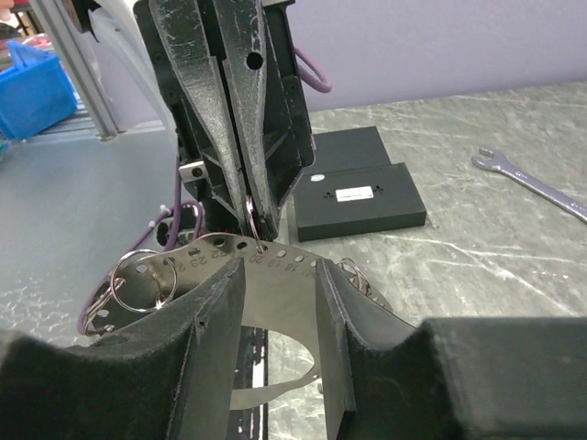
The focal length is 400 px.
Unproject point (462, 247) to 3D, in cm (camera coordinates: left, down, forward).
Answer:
(-19.9, 3.2, 46.5)

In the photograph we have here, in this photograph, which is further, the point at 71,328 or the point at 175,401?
the point at 71,328

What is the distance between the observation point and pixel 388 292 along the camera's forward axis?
0.43 metres

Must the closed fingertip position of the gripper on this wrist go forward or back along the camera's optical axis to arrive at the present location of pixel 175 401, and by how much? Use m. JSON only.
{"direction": "back", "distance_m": 0.087}

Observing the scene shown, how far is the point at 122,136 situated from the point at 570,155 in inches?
28.66

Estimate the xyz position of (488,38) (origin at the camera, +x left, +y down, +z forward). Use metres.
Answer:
(-0.331, -0.307, 0.666)

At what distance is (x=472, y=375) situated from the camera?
3.1 cm

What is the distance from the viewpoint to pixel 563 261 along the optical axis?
17.15 inches

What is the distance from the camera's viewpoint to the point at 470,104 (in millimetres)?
679

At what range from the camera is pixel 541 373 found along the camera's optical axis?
0.03 meters

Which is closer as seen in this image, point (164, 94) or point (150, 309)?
point (150, 309)

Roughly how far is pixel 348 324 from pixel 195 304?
0.127ft

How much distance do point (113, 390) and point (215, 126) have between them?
0.14m

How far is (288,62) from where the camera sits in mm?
217

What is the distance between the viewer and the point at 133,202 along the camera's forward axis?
585 mm

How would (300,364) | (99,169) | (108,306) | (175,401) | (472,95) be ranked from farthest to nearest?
(472,95), (99,169), (300,364), (108,306), (175,401)

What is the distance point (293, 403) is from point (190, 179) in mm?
239

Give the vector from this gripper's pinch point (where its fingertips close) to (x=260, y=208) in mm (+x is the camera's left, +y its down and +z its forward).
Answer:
(8, -22, 7)

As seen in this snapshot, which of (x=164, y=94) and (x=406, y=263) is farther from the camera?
(x=406, y=263)

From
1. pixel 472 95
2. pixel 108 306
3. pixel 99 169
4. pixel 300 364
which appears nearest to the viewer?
pixel 108 306

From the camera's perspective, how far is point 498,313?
0.40 metres

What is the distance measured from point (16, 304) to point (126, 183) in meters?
0.23

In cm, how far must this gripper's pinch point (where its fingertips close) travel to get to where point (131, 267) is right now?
5.6

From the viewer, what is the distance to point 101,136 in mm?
729

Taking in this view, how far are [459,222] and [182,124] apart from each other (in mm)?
390

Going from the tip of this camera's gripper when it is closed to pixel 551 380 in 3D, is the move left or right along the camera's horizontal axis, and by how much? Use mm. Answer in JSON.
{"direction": "right", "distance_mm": 25}

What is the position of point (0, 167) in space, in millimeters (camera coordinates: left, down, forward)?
(516, -93, 696)
